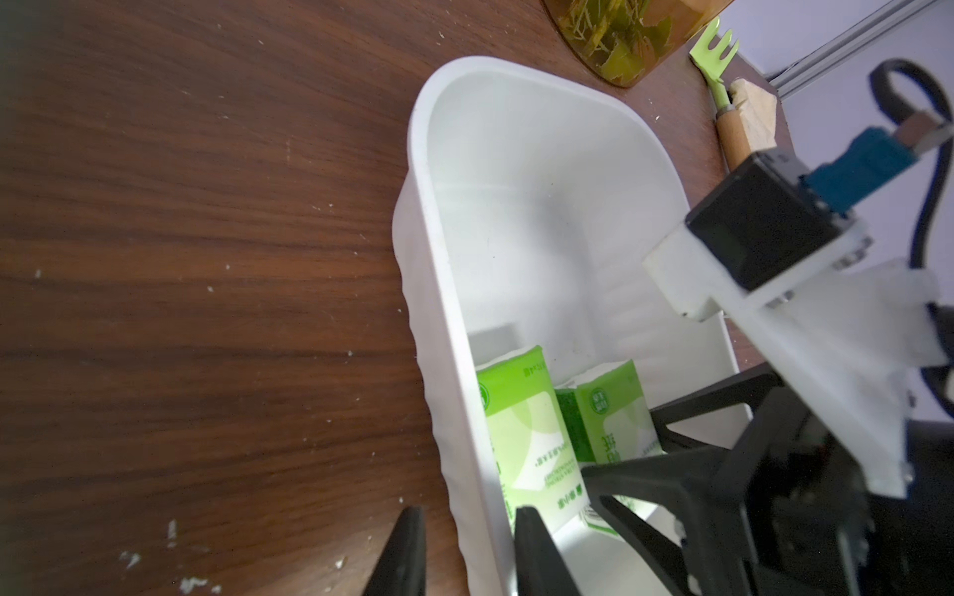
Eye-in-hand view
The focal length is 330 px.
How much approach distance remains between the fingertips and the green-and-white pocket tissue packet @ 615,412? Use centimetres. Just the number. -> 6.9
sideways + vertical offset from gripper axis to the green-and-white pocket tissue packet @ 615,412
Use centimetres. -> right by 6.9 / down by 2.6
